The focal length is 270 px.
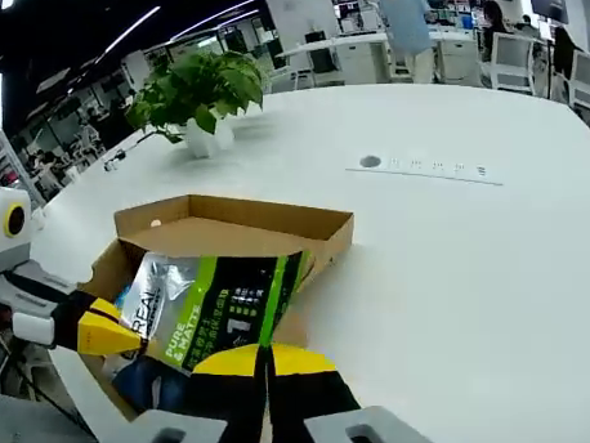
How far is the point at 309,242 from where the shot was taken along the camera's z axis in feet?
1.126

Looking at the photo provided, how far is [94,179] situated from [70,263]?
0.689 meters

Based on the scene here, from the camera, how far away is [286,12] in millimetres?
4339

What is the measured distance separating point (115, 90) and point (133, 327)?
22.367 ft

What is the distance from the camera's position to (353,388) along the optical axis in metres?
0.211

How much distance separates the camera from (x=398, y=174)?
43.7cm

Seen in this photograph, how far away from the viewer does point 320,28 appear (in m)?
4.455

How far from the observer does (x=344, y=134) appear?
60.2 cm

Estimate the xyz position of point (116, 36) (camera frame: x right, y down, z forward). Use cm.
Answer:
(-367.5, -406.8, 387.3)

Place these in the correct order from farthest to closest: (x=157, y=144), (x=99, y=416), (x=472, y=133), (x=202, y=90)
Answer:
(x=157, y=144)
(x=202, y=90)
(x=472, y=133)
(x=99, y=416)

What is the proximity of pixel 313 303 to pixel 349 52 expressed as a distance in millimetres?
3105

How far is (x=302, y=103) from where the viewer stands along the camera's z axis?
34.50 inches

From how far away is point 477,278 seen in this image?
0.840 ft

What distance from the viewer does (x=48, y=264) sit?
53.8 cm

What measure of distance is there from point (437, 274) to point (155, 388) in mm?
295

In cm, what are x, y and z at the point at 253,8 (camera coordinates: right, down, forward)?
(-76.7, -476.6, 463.1)

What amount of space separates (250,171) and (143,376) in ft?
1.592

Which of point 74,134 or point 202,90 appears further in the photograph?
point 74,134

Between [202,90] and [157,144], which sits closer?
[202,90]

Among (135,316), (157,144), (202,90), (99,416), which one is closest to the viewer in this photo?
(135,316)

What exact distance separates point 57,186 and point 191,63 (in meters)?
5.126

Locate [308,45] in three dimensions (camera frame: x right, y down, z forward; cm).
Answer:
(25.2, -242.1, 318.8)

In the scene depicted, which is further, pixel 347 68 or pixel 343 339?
pixel 347 68
